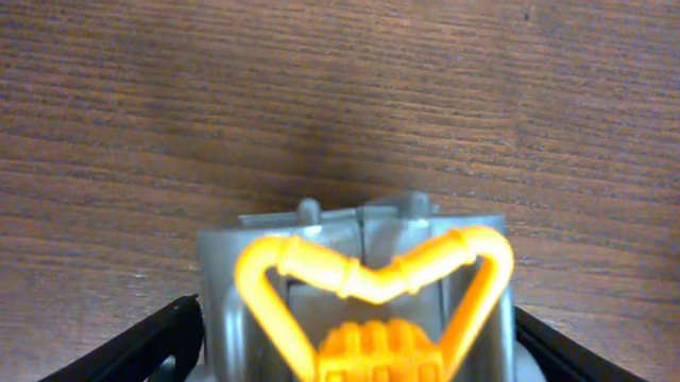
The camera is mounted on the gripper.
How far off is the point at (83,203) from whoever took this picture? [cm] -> Around 10.7 centimetres.
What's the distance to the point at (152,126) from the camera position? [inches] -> Around 4.3 inches.
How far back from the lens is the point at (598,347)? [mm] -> Around 111 millimetres.
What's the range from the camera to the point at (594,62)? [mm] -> Around 117 millimetres.
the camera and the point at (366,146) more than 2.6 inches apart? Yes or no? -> Yes.
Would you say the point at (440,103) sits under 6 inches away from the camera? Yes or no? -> Yes.
